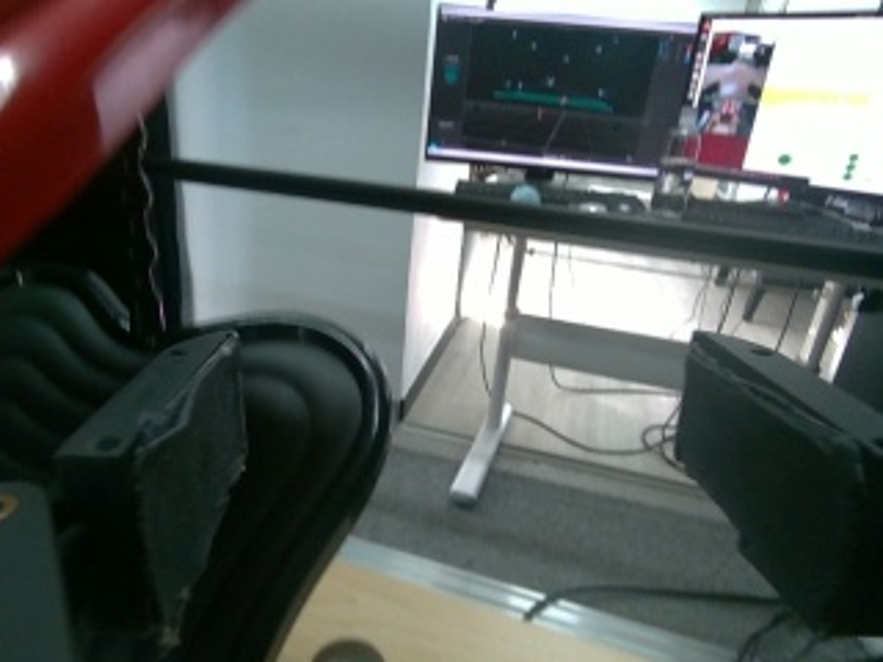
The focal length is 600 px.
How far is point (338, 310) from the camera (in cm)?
182.1
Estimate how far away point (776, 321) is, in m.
2.667
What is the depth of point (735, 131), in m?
1.424
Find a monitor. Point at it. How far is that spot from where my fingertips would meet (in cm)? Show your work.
Where the fingertips would meet: pixel (457, 365), depth: about 11.2 cm
Monitor: pixel (556, 89), depth: about 148.7 cm
Forward = object depth - fingertip depth = 148.7 - 11.2 = 137.5 cm
Right of the fingertips: about 35.4 cm
Down from the fingertips: about -60.5 cm
Straight-line distance = sqrt(forward^2 + right^2 + down^2) = sqrt(137.5^2 + 35.4^2 + (-60.5)^2) = 154.3 cm
